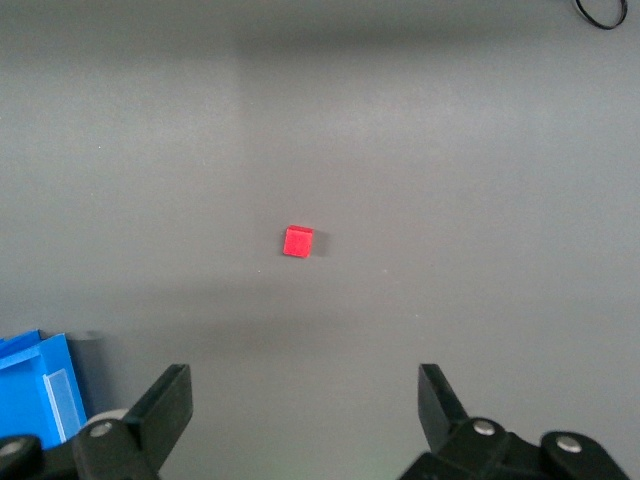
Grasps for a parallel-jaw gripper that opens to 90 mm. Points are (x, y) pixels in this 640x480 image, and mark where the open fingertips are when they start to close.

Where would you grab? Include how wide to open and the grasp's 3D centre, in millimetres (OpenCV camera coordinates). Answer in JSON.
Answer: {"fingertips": [[279, 237], [318, 244]], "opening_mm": 57, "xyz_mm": [-35, -1, 572]}

